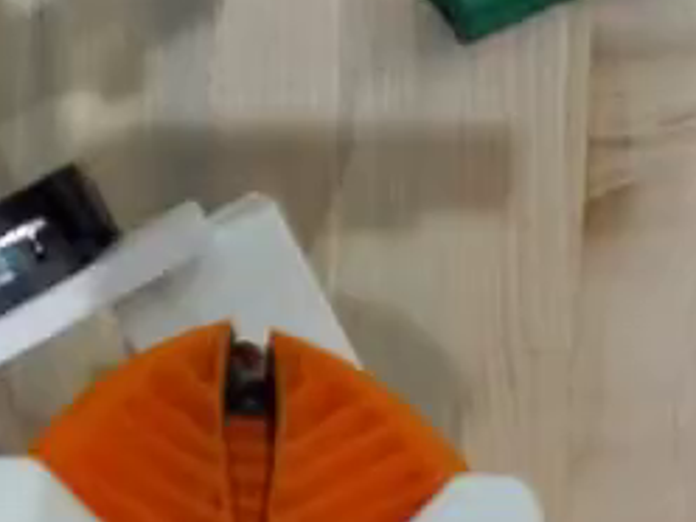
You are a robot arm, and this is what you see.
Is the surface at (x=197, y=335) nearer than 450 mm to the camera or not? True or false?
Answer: true
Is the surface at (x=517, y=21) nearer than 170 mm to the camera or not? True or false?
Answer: false
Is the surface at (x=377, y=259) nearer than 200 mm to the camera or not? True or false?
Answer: false
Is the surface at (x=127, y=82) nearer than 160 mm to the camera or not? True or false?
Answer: false
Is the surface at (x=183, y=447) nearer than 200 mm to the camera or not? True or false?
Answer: true
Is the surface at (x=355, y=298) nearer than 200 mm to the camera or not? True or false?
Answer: false
